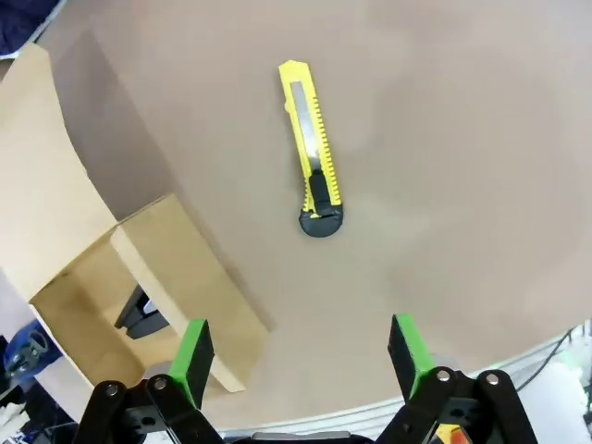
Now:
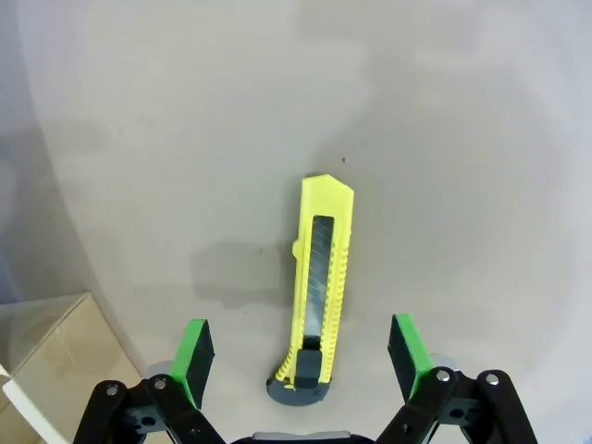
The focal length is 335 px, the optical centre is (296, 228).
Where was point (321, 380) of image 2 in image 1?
[332, 203]
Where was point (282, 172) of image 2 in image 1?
[269, 69]
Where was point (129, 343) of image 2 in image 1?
[203, 224]
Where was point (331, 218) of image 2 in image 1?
[299, 81]
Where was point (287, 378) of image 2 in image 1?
[311, 210]
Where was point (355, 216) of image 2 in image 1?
[315, 80]
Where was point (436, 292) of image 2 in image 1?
[387, 115]
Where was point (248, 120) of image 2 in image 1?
[244, 49]
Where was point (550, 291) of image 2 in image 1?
[483, 100]
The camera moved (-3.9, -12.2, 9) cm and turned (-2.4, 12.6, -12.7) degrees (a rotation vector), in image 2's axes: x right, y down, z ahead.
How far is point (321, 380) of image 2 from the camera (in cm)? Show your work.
In image 1: (332, 203)
Lens distortion: too large to triangulate
Depth by eye ≈ 18.4 cm
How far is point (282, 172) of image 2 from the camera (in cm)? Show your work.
In image 1: (269, 69)
Lens distortion: too large to triangulate
Depth by eye ≈ 14.8 cm
